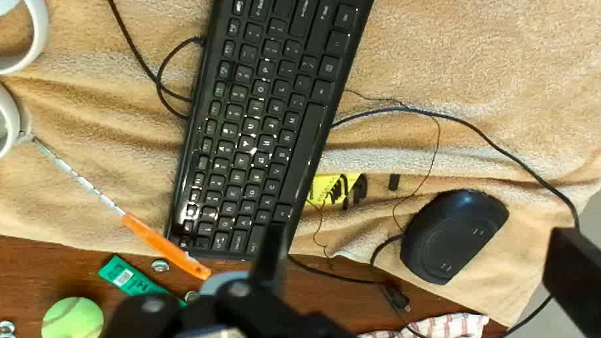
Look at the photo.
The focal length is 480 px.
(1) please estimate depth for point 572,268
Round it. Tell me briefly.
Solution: That's 0.14 m.
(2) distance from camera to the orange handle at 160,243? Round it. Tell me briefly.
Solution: 0.48 m from the camera.
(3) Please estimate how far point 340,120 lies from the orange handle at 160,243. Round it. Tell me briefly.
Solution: Just about 0.22 m.
